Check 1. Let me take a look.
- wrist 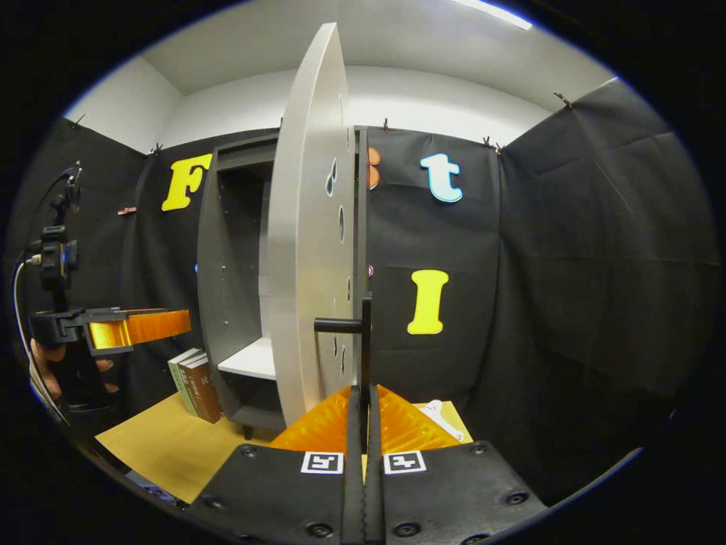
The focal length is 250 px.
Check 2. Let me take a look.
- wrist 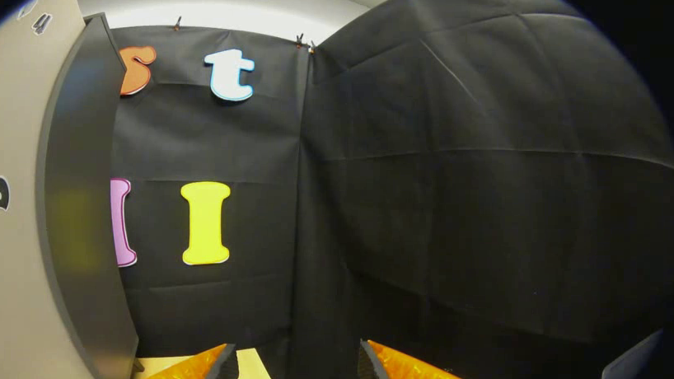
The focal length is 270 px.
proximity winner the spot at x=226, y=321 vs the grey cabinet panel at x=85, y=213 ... grey cabinet panel at x=85, y=213
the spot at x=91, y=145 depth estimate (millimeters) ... 324
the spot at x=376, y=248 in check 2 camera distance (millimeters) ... 660
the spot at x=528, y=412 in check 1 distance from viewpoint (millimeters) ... 628
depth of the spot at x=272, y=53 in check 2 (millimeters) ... 919
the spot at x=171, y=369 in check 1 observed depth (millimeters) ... 464
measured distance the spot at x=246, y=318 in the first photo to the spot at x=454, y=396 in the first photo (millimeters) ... 995
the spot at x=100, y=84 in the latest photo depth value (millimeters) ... 316
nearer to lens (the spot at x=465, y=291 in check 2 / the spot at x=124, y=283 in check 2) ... spot at x=465, y=291 in check 2
